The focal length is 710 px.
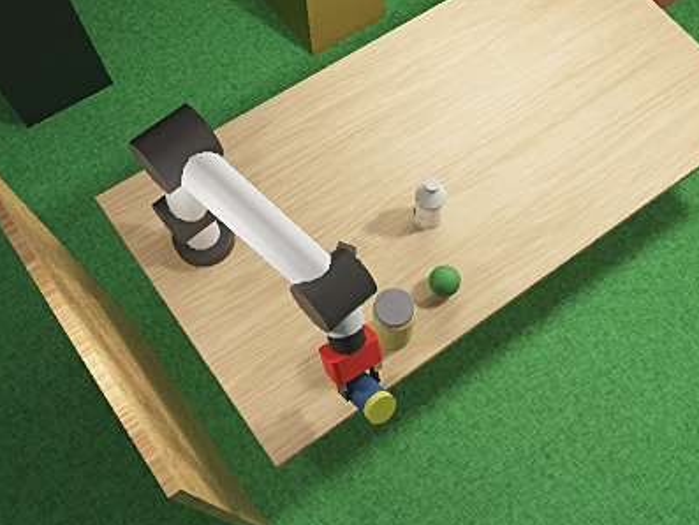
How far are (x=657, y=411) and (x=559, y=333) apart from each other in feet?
1.196

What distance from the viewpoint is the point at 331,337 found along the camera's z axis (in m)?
1.166

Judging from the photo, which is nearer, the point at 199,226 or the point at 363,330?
the point at 363,330

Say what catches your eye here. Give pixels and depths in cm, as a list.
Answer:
- jar (393,317): 130.8 cm
- ball (444,280): 142.5 cm
- bottle (428,205): 145.4 cm

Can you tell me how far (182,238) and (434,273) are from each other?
1.627 ft

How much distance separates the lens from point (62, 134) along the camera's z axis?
8.103ft

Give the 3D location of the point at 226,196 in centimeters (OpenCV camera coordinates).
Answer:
(-18.4, -9.8, 109.4)

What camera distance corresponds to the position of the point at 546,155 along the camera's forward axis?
5.300ft

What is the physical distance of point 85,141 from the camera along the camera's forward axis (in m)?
2.456

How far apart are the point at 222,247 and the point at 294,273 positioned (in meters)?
0.435

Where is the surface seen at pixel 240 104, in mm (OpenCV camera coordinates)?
(-369, -536, 2504)

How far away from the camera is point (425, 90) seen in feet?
5.572

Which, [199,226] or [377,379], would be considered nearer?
[377,379]

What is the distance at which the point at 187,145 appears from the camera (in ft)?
3.552

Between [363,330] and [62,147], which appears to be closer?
[363,330]

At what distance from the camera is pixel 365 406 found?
3.978 ft

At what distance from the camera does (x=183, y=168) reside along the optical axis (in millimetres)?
1091

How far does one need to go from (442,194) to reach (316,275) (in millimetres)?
457
